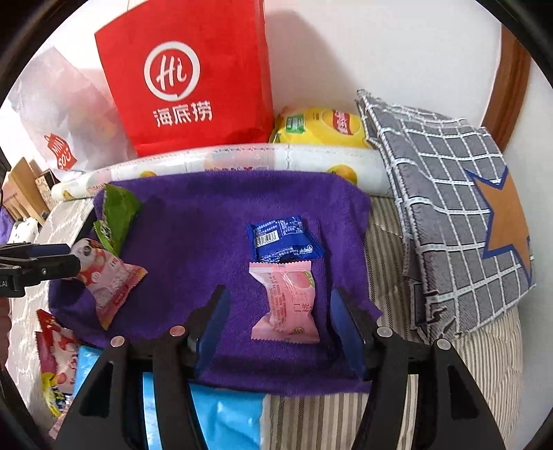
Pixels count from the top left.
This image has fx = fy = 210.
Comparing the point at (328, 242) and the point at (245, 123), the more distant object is the point at (245, 123).
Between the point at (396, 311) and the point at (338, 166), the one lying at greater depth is the point at (338, 166).
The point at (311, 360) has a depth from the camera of 14 cm.
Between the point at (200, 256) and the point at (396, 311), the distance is 20 cm.
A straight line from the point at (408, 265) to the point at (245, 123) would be 24 cm long.
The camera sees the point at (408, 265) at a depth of 17 cm.
